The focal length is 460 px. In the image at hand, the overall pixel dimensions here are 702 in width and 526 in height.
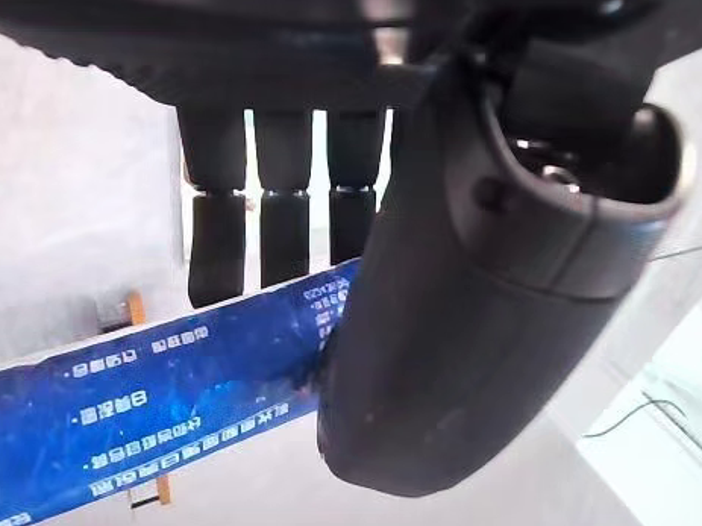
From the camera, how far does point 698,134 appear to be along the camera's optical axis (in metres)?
0.877

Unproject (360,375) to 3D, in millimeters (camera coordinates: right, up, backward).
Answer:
(2, -18, -75)

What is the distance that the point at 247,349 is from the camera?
0.108m

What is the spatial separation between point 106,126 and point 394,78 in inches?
16.76

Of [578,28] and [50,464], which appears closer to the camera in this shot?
[578,28]

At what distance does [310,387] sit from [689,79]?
94.3 cm

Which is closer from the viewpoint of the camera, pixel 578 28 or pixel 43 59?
pixel 578 28

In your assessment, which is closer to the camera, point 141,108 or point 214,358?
point 214,358

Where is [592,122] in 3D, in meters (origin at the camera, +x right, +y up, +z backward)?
(0.026, 0.015, -0.048)

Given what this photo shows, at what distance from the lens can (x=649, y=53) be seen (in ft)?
0.147

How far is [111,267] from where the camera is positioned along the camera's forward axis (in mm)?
489

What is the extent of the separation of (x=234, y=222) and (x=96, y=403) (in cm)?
6.1

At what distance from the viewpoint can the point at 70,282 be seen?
18.77 inches

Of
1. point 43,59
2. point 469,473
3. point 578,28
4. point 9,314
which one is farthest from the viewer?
point 9,314

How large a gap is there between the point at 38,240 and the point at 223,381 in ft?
1.425

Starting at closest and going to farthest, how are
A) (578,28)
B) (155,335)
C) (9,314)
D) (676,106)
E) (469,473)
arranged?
(578,28) < (469,473) < (155,335) < (9,314) < (676,106)

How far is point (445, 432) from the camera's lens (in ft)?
0.229

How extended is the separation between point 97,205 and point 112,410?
1.347ft

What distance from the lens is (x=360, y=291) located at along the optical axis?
6.9 cm

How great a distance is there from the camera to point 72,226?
44.4 cm

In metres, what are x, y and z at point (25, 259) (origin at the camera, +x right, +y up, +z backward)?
(-0.322, 0.003, -0.442)

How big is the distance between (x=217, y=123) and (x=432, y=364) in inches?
3.64

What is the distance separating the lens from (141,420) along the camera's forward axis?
99mm
